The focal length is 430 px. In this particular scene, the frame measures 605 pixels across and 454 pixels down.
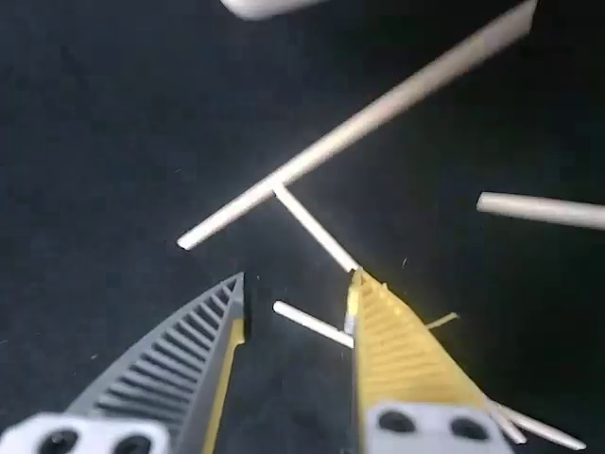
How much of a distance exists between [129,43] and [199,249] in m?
0.10

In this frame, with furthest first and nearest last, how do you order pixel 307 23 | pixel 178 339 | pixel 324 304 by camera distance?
pixel 324 304, pixel 307 23, pixel 178 339

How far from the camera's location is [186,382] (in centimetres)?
8.6

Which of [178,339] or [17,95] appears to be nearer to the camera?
[178,339]

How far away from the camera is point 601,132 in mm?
199

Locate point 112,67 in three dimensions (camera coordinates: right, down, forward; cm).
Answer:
(-8.5, -7.3, 20.5)

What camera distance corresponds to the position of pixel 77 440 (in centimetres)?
6.8

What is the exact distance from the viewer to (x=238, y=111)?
8.09 inches

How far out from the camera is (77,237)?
0.22 metres

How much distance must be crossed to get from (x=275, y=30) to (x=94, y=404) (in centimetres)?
17.1

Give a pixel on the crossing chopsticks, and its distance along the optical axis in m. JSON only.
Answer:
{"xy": [312, 227], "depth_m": 0.215}

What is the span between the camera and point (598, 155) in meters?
0.20

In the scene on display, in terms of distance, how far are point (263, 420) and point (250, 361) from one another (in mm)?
38

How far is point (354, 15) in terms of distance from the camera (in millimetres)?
193

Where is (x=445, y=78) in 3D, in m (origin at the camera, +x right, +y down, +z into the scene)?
(0.070, -0.065, 0.197)

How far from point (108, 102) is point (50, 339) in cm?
13.1

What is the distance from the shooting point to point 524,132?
0.658 feet

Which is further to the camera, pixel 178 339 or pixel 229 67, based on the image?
pixel 229 67
